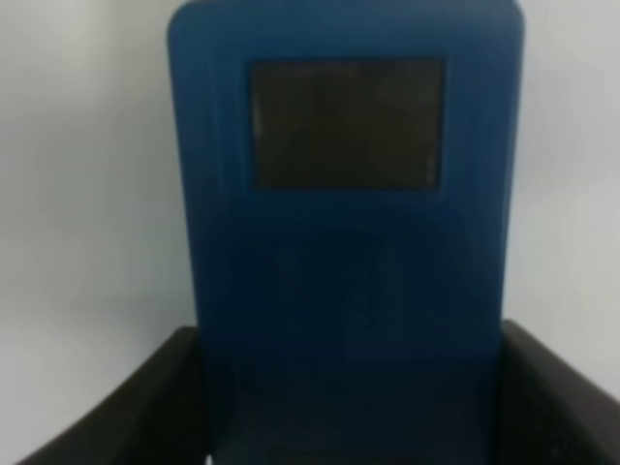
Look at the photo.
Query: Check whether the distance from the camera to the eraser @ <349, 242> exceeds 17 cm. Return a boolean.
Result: False
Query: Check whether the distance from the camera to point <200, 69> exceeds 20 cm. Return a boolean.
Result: False
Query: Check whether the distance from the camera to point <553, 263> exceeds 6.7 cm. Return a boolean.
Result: True
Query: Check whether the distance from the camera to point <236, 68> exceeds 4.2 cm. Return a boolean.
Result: True
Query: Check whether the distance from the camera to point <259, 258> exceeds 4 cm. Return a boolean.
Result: True
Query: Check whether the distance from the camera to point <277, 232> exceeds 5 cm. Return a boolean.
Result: True
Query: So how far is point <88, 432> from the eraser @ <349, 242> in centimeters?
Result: 4.7 cm
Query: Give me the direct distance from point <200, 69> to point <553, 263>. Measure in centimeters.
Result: 9.4 cm
